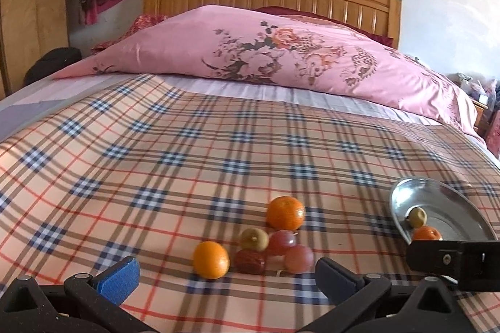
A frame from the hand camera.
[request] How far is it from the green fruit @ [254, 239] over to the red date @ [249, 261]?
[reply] 2.3 cm.
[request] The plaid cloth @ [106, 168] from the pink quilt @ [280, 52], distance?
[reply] 64.4 cm.
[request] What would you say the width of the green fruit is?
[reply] 3.0 cm.
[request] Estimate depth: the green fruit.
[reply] 26.1 cm.
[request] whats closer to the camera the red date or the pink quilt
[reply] The red date.
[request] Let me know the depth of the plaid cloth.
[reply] 38.1 cm.
